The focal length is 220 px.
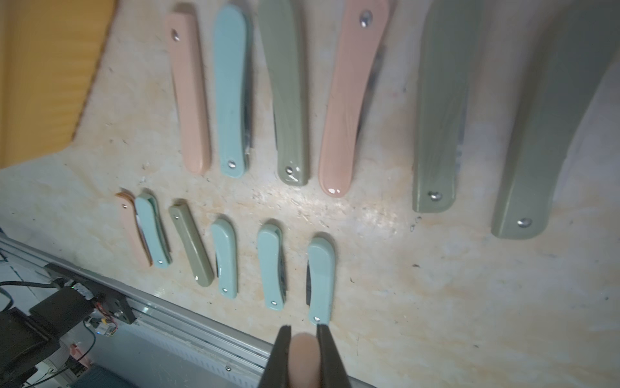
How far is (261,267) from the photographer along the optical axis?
207 millimetres

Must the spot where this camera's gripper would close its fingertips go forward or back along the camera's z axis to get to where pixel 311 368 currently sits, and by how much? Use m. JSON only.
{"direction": "back", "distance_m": 0.026}

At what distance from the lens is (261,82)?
139 mm

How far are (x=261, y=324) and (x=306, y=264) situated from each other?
0.12 meters

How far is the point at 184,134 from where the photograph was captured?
16.8 cm

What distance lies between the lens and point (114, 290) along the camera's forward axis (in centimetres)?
36.3

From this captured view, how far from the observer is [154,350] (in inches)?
16.85

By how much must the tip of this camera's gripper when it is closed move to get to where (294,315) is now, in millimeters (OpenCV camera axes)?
(-14, 61, 141)

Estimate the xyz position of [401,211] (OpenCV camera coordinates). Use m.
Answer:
(0.064, 0.004, 0.146)

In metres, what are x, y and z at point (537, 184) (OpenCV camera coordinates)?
(0.120, -0.010, 0.112)

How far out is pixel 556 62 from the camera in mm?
93

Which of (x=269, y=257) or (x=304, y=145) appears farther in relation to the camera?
(x=269, y=257)

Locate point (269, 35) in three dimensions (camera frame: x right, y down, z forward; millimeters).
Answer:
(-20, -87, 118)

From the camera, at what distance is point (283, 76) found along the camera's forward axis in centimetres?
12.5

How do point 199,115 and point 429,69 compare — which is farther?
point 199,115

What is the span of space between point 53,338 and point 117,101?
0.38m

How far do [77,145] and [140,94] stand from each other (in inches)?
4.99

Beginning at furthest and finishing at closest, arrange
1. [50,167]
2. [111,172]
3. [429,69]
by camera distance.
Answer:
[50,167] → [111,172] → [429,69]

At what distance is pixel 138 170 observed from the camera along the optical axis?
0.22 m

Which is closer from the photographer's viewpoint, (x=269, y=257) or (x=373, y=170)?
(x=373, y=170)

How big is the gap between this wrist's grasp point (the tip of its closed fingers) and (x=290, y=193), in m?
0.10

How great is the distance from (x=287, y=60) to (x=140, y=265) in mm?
323

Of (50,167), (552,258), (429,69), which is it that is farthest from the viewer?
(50,167)

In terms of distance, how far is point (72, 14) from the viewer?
0.13m

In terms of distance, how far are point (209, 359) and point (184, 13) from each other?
420mm

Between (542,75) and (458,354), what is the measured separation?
19.4cm

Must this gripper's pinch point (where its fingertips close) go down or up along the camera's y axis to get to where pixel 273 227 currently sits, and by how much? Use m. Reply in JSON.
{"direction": "up", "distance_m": 0.033}
